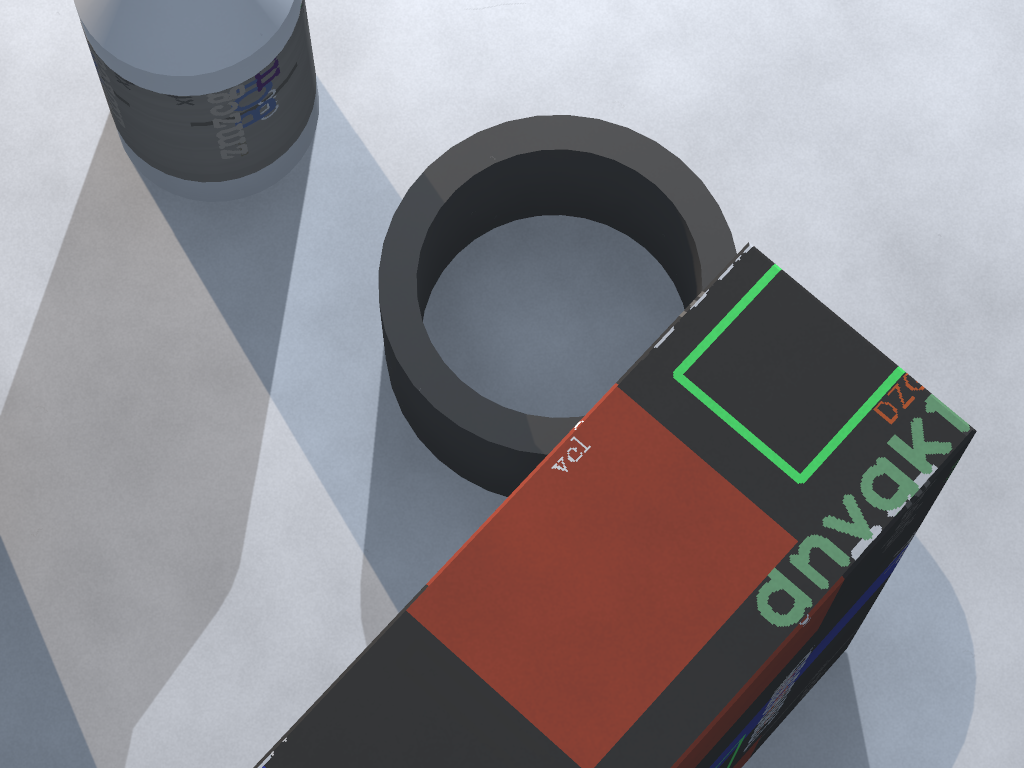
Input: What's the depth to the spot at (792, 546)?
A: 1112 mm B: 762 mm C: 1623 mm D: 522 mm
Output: D
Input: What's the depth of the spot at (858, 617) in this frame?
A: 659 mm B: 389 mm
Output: A
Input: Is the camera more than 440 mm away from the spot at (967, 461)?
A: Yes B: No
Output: A
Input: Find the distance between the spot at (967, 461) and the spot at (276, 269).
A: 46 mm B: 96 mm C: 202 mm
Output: C
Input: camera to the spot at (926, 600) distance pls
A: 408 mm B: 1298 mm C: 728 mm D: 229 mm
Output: C
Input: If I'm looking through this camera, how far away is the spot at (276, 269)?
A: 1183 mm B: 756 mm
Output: B
